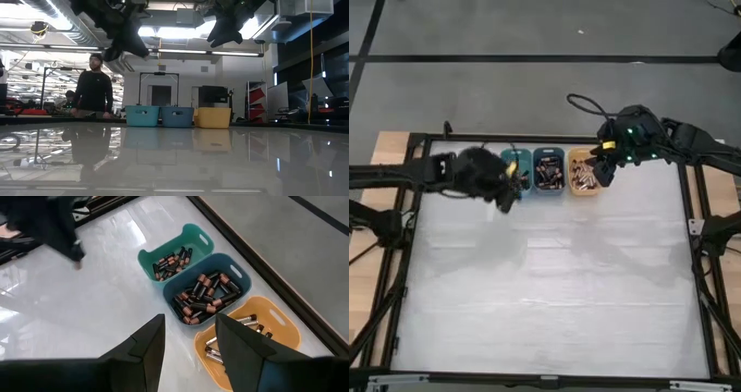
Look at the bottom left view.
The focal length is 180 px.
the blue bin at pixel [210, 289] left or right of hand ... right
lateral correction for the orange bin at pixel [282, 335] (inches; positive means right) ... 6.8
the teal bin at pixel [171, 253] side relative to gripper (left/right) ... left
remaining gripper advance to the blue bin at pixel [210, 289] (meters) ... 0.253
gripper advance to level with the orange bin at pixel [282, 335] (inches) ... 6.3
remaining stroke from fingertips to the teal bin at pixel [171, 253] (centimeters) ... 34.1
